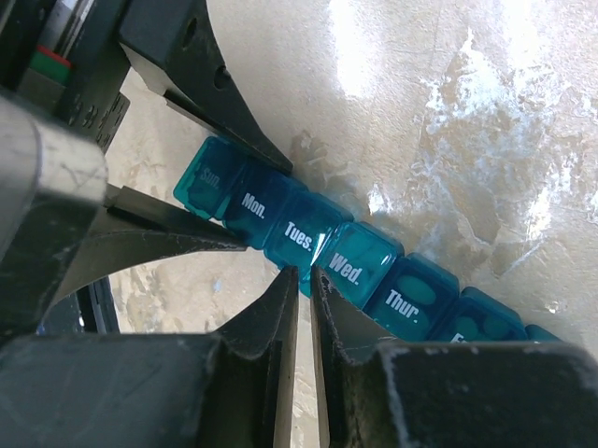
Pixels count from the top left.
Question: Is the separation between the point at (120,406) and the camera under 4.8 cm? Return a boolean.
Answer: true

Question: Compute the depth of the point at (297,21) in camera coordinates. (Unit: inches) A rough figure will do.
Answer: 7 in

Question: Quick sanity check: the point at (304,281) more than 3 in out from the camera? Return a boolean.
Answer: true

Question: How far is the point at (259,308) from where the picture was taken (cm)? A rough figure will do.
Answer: 10 cm

